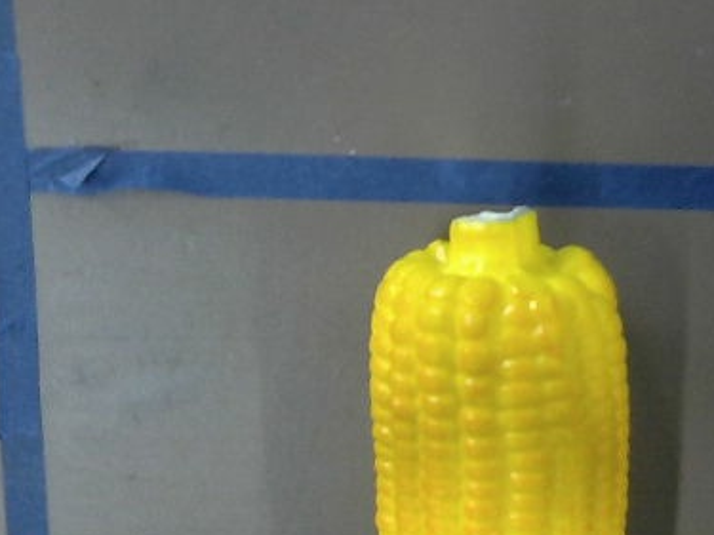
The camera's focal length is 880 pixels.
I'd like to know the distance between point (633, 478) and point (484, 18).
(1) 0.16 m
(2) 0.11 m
(2)
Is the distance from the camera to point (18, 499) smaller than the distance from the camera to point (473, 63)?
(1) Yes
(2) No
(2)
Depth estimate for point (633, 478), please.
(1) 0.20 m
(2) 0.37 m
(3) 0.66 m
(1)
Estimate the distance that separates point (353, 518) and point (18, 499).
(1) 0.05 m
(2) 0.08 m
(2)
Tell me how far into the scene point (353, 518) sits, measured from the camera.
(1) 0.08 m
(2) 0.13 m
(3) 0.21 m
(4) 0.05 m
(3)
